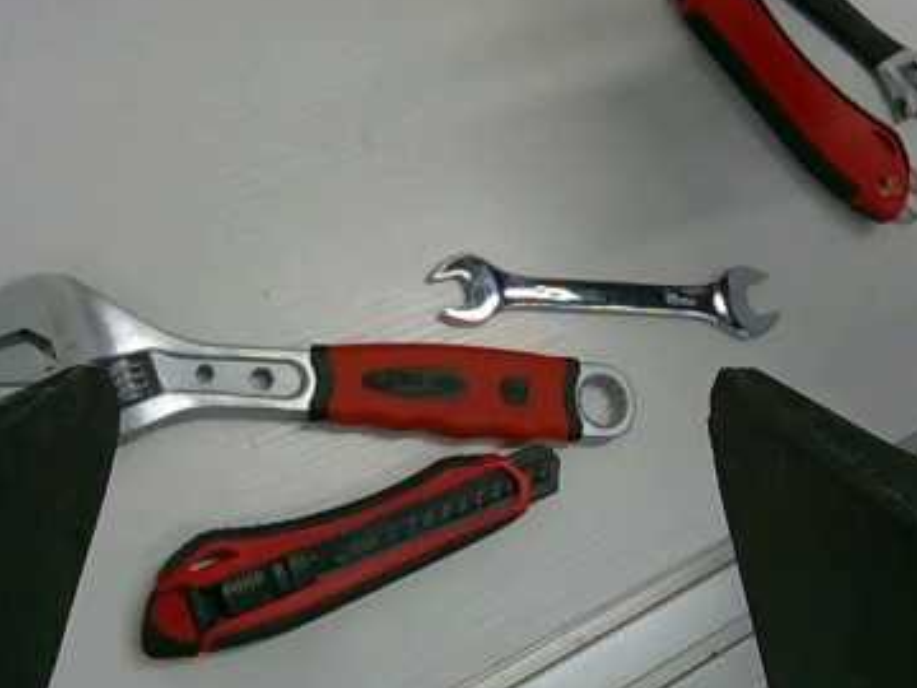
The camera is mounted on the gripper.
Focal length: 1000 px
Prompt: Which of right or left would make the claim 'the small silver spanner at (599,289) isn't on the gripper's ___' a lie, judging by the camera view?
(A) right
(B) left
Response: A

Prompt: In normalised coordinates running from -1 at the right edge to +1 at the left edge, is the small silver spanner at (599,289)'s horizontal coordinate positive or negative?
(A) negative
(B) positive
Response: A

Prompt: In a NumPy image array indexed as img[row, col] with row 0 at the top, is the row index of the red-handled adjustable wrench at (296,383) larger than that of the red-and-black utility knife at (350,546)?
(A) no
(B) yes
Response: A

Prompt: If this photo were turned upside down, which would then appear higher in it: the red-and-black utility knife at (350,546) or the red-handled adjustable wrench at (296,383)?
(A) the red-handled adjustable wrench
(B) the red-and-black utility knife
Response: B

